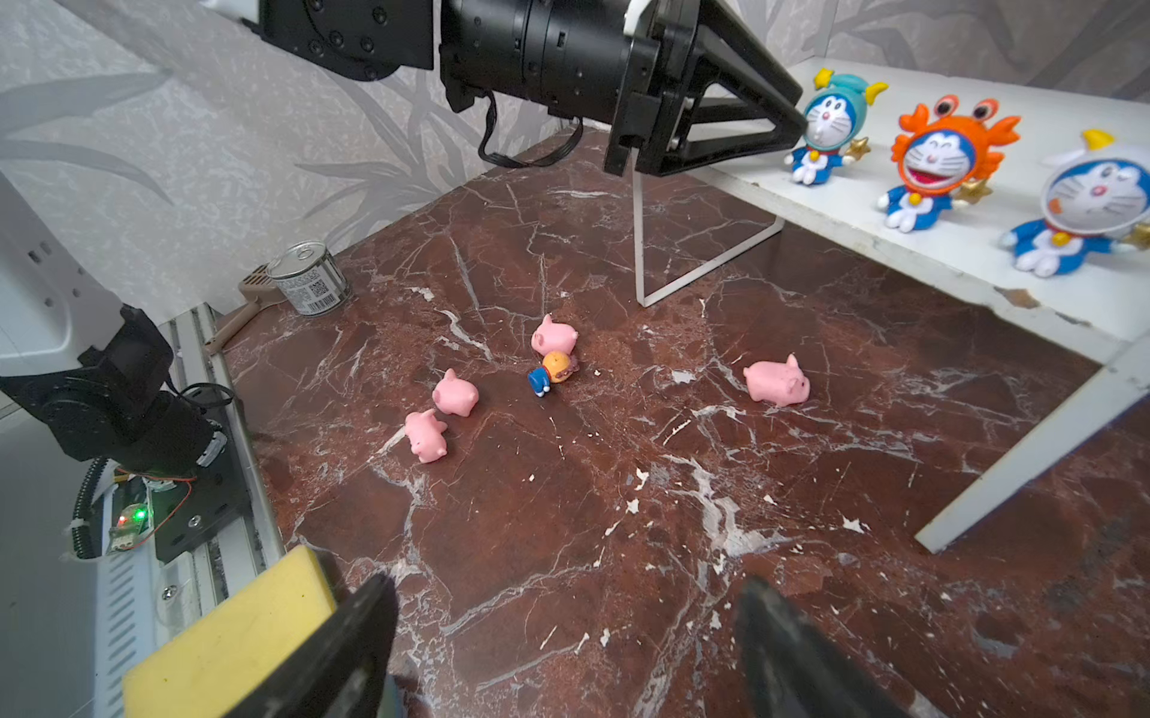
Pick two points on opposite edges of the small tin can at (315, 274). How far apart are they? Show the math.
Real span ~ 7.1 cm
Edge pixels: (287, 298), (333, 261)
Apparent span = sqrt((333 - 287)**2 + (298 - 261)**2) = 59 px
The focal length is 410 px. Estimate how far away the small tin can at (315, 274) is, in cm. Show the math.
Distance from the camera = focal length * real span / apparent span = 410 * 7.1 / 59 = 49.3 cm
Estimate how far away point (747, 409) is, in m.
0.34
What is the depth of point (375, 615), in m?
0.08
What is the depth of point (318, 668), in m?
0.07
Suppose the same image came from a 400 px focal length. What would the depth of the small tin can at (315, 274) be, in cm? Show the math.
Distance from the camera = focal length * real span / apparent span = 400 * 7.1 / 59 = 48.1 cm
